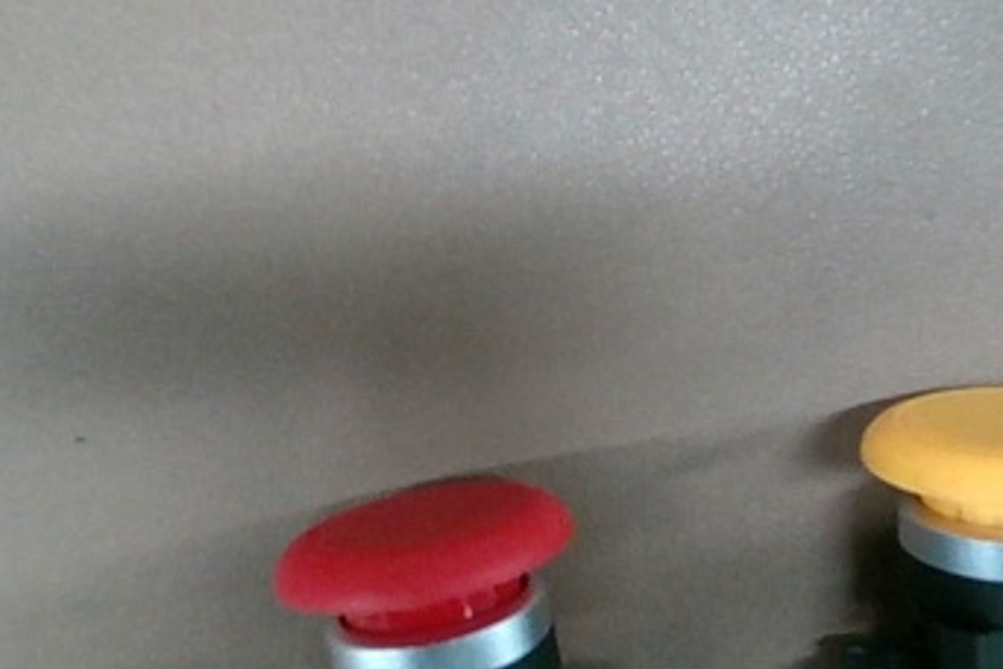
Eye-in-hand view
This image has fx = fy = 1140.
The real-world length of the red-capped button comes to approximately 3.8cm.
